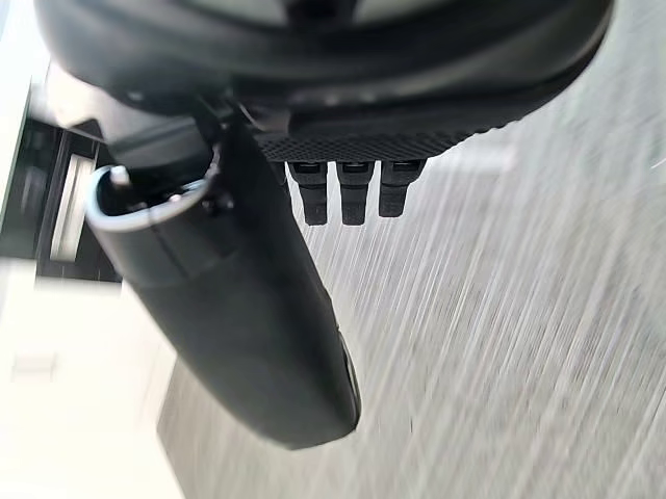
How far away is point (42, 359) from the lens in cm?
121.2

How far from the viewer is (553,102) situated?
0.627 meters

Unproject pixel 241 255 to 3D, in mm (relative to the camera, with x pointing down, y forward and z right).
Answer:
(0, 54, -16)

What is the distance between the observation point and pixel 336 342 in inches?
3.06

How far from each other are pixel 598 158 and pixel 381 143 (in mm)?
685

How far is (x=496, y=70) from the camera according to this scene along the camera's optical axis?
57mm

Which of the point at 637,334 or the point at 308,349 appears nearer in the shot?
the point at 308,349

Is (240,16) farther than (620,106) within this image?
No

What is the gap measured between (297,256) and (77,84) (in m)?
0.044

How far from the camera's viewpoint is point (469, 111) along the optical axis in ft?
0.209

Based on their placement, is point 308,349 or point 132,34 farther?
point 308,349

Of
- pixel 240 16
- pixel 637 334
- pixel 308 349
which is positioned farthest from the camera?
pixel 637 334

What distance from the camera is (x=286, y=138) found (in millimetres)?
68

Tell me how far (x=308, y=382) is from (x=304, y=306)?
17 millimetres

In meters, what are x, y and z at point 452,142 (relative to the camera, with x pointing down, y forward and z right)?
(-0.027, 0.074, 0.027)

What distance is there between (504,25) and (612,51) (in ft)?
2.558

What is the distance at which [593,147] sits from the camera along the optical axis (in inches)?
22.34

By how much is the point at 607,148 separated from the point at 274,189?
71.7 cm

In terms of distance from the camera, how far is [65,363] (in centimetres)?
126.8

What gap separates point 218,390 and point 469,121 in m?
0.077

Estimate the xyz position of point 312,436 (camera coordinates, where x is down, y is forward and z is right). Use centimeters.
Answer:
(4.3, 7.5, -0.6)

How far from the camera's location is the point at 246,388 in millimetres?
65

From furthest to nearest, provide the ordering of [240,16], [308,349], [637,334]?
[637,334], [308,349], [240,16]
